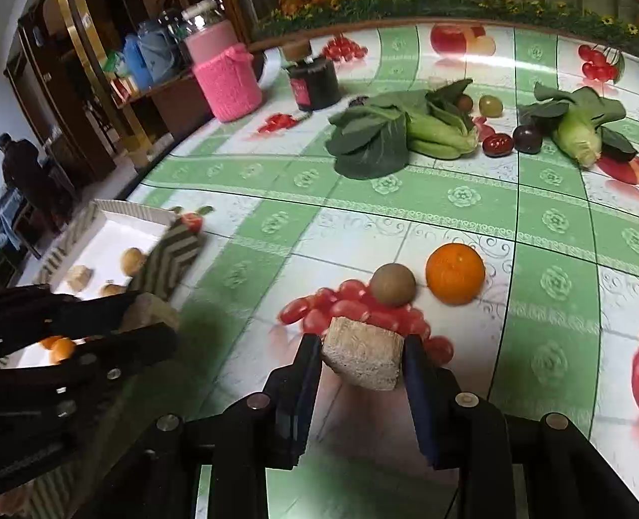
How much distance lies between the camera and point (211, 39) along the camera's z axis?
312mm

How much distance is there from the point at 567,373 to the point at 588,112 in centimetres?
23.2

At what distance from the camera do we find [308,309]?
172 mm

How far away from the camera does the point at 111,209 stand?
0.293m

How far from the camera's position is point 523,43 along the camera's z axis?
255 millimetres

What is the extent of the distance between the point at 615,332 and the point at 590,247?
0.060 m

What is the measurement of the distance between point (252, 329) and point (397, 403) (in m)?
0.092

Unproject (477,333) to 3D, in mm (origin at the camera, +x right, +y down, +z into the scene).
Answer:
(76, 37, 134)

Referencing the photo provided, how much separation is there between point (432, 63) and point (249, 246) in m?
0.348

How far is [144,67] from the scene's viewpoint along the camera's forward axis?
47.46 inches

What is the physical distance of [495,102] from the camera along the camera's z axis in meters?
0.240

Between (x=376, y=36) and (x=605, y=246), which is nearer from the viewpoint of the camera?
(x=605, y=246)

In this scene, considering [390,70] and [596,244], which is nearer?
[596,244]

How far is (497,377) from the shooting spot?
11.7cm

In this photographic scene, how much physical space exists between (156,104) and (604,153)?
1790mm

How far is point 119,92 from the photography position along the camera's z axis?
1412 mm

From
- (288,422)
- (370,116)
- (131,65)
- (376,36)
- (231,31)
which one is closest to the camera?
(288,422)

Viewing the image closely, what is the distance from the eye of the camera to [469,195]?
192 millimetres

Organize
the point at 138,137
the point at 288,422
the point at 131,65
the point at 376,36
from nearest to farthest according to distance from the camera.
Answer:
the point at 288,422 < the point at 376,36 < the point at 131,65 < the point at 138,137

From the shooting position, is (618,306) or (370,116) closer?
(618,306)

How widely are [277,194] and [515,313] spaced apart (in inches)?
7.71

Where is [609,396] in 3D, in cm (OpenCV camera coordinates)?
(13.7, 6.7, 8.7)

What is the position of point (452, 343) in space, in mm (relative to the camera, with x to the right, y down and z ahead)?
(63, 41, 135)
